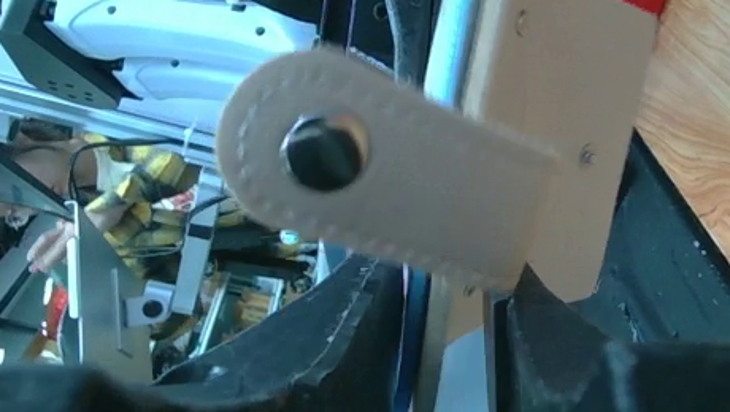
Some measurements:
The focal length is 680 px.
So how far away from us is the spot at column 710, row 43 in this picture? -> ~36.0 cm
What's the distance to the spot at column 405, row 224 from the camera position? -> ~9.1 cm
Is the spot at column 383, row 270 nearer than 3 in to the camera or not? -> no
